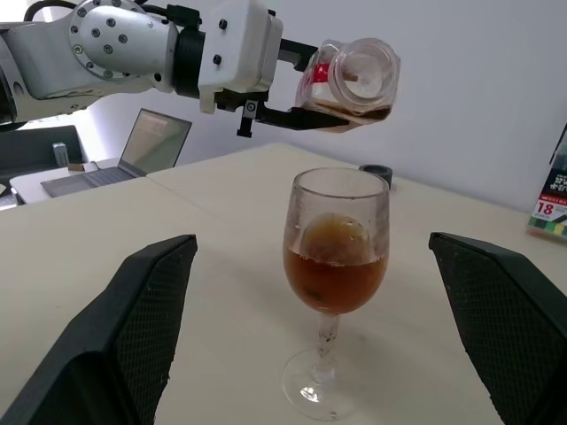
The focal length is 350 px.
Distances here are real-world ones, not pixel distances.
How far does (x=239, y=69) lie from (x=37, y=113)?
0.542 ft

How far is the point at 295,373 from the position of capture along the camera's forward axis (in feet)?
0.914

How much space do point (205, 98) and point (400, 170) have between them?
544mm

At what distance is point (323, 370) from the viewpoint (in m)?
0.281

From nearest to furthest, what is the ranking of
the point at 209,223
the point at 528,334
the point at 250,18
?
the point at 528,334, the point at 250,18, the point at 209,223

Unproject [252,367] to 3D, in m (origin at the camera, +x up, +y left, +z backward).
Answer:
(-0.125, 0.021, -0.283)

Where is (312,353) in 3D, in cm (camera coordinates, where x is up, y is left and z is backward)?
(-11.9, -2.9, -29.6)

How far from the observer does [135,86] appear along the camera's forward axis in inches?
9.62

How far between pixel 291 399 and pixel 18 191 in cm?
86.6

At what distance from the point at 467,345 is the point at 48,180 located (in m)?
1.016

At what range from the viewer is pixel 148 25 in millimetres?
223

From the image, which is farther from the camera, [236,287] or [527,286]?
[236,287]

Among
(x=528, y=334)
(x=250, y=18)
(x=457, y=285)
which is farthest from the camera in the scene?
(x=250, y=18)

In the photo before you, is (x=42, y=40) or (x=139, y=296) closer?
(x=139, y=296)

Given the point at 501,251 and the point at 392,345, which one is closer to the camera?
the point at 501,251

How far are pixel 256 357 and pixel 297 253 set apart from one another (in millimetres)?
132

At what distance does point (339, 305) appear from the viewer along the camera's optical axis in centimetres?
20.7

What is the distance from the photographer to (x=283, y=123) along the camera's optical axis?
0.264m

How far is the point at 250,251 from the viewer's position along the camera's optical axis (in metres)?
0.439

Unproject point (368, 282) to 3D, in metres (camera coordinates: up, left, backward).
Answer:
(-0.040, -0.053, -0.204)

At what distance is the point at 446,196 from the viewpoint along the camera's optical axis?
0.618 metres

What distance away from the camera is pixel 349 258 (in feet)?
0.641

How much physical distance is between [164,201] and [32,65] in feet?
1.185
